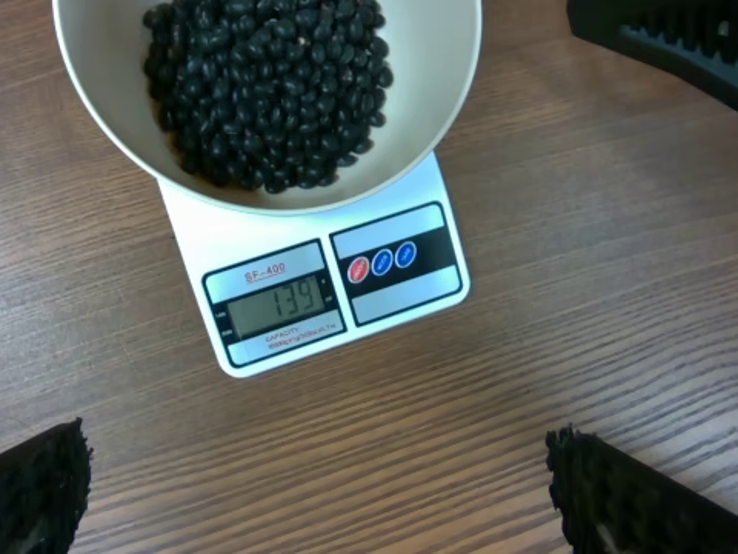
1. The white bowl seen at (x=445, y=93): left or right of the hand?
Right.
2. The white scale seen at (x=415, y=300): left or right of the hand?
Right.
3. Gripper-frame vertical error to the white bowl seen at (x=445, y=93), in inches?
Up by 1.9 in.
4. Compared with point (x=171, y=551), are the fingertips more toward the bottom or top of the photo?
Top.
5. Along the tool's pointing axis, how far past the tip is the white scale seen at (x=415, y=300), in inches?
Around 7.3 in.
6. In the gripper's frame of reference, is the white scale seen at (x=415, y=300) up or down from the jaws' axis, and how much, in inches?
Down by 2.7 in.
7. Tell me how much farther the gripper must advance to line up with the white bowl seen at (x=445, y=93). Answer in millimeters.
Around 158 mm.
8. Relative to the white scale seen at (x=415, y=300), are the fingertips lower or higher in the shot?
Lower.
